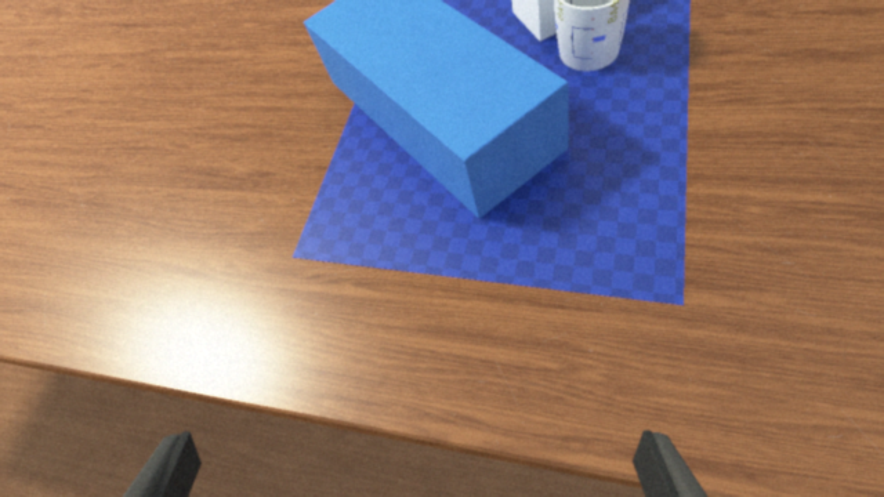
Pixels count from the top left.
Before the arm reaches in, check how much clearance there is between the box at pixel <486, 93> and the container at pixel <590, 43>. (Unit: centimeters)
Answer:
6
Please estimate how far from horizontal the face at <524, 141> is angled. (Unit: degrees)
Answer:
90
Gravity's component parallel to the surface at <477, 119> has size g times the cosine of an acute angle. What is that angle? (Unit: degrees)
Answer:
90
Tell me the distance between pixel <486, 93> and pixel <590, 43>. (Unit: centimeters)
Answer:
12
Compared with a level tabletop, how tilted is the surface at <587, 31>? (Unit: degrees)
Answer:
87
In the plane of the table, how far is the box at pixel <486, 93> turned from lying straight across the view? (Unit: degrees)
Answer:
52
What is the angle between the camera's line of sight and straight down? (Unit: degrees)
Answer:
32
